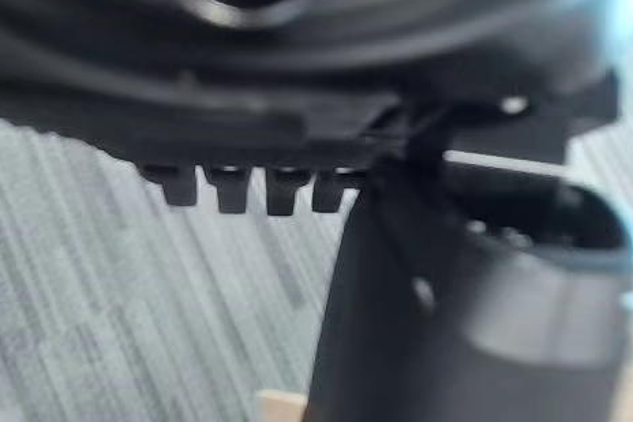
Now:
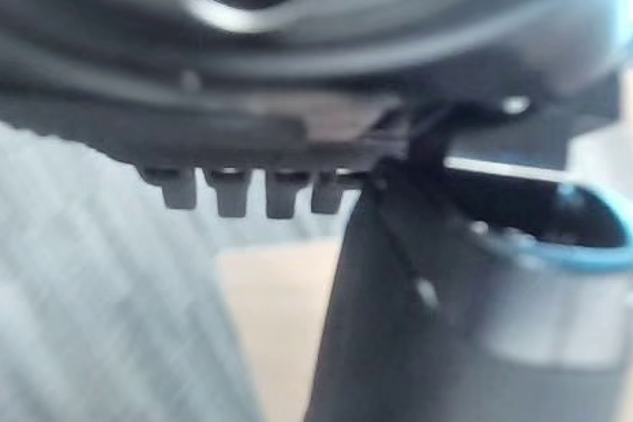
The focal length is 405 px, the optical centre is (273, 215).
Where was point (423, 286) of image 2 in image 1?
on the gripper
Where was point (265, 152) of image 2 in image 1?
on the gripper
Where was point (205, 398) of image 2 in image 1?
out of view
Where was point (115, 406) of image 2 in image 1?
out of view
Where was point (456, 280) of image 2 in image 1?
on the gripper
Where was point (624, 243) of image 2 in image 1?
on the gripper
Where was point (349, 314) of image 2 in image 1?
on the gripper
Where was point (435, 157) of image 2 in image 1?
on the gripper
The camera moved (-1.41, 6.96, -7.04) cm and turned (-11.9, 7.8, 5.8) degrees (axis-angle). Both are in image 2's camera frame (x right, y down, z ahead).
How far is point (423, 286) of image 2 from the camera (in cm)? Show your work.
In image 1: it moves with the camera, so can't triangulate
Depth by eye ~ 5.0 cm
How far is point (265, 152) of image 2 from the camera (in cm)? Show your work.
In image 1: it moves with the camera, so can't triangulate
Depth by eye ~ 7.1 cm
